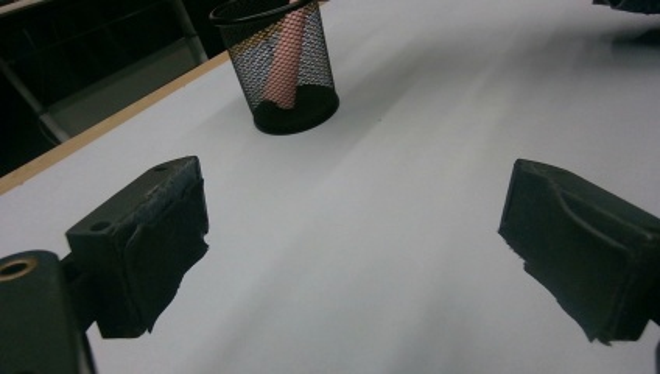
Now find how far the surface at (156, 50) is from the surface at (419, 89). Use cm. 178.7 cm
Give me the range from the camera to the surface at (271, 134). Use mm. 303 mm
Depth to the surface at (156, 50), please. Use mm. 1696 mm
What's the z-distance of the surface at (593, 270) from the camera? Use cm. 6.7 cm
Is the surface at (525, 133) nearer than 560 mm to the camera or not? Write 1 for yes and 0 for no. 1
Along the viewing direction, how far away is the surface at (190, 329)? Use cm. 17.5 cm
